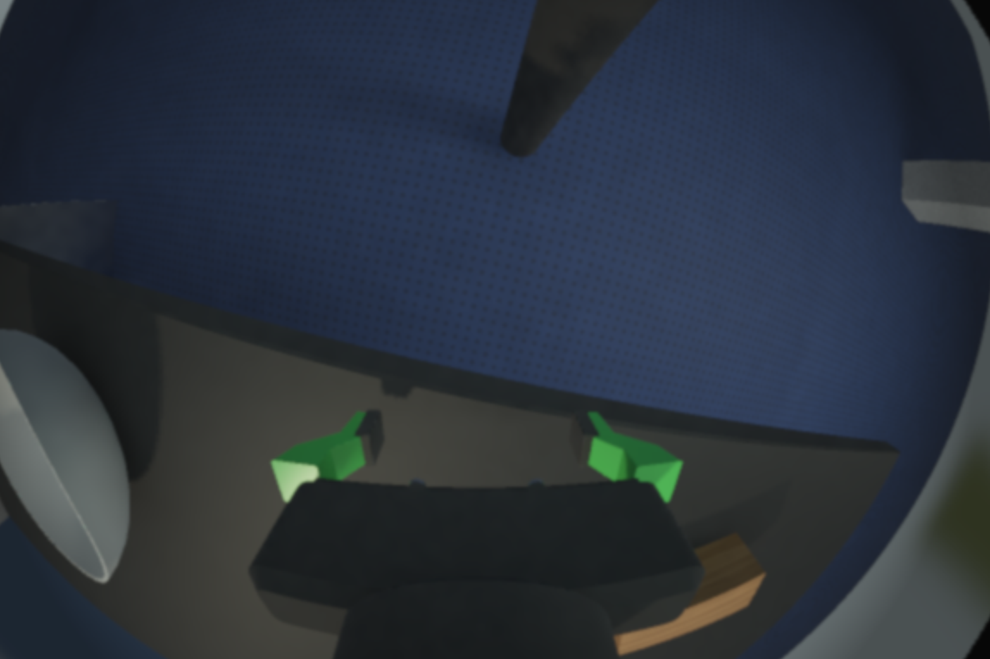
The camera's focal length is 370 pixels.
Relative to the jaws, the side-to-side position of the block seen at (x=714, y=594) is 5.8 in to the right.
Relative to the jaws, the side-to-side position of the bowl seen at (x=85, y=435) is 8.9 in to the left.
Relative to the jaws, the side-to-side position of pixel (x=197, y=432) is 6.4 in to the left.
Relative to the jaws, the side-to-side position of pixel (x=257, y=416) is 4.4 in to the left.
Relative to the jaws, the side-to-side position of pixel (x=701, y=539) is 6.0 in to the right.
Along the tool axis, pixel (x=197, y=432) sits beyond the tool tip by 0.5 in.
